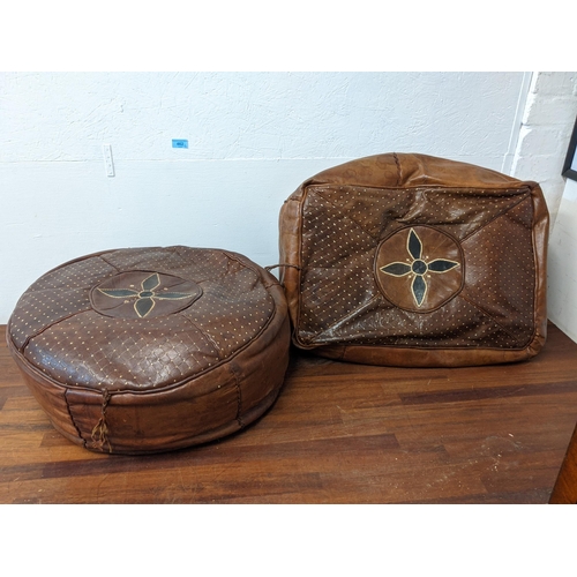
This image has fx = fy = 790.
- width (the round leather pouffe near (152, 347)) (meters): 0.51
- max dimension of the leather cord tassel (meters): 0.11
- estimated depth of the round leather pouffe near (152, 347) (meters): 1.42
